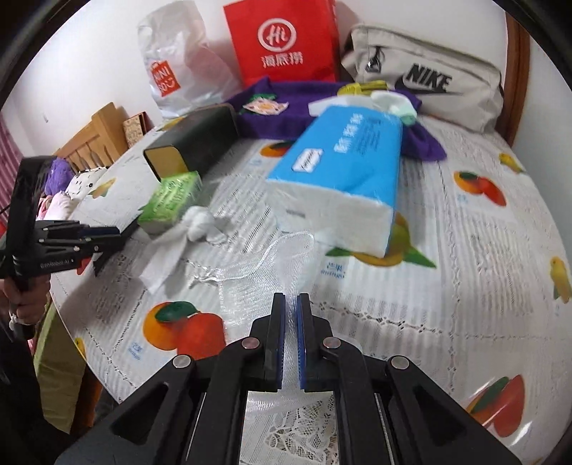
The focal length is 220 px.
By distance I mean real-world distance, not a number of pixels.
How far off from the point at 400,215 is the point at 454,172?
123 millimetres

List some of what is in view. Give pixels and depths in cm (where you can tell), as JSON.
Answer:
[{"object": "blue tissue pack", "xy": [343, 171], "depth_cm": 13.3}, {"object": "grey Nike bag", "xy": [425, 82], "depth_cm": 26.7}, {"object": "purple cloth", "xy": [296, 97], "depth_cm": 39.1}, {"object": "white mesh bag", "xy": [264, 264]}]

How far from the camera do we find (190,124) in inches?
9.04

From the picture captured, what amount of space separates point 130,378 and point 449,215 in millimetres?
318

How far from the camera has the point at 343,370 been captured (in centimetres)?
6.2

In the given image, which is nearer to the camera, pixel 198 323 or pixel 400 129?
pixel 198 323

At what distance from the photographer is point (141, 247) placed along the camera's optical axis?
0.198 m

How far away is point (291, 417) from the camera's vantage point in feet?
0.326

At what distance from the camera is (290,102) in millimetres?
377

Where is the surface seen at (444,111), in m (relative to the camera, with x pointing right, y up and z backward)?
(0.295, 0.253, -0.289)

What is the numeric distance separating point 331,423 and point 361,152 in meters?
0.177

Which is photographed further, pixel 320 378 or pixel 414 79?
pixel 414 79

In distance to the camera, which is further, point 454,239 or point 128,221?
point 128,221

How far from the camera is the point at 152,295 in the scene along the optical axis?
161 millimetres

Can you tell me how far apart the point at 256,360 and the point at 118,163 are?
55.8 cm

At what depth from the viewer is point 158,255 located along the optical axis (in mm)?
175

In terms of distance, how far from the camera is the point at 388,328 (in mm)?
125

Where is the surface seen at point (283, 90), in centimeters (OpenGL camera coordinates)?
(-1.6, 33.3, -39.6)
